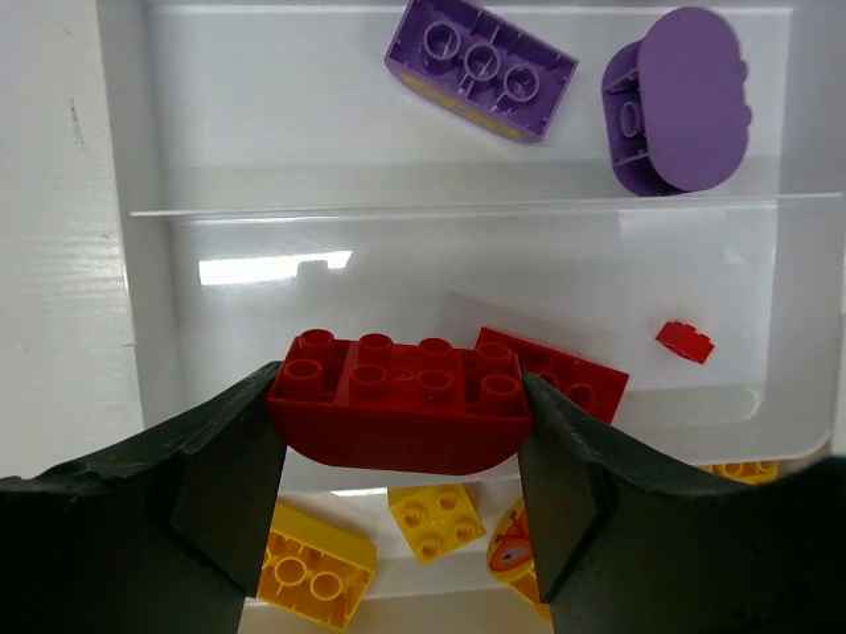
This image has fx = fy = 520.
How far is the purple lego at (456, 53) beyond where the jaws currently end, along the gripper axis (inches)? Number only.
4.2
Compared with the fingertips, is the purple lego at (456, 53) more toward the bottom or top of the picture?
top
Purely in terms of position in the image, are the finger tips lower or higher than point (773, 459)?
higher
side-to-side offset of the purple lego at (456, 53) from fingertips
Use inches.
right 0.7
